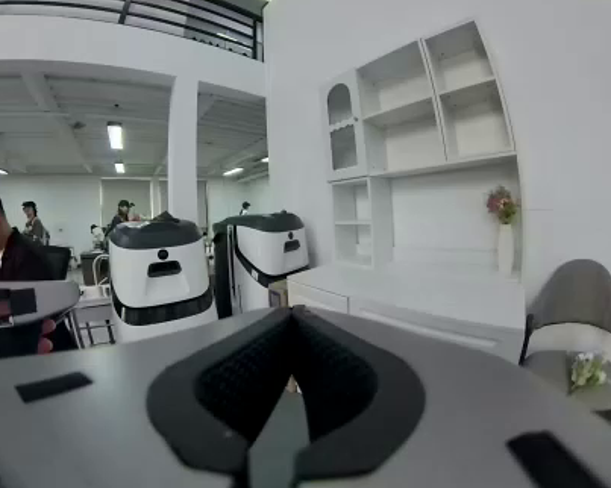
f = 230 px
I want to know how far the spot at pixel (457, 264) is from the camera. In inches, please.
44.4in.
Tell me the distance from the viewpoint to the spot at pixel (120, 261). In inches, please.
37.5in.
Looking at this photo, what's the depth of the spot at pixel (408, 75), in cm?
108.5cm.
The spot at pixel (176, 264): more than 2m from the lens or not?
No.
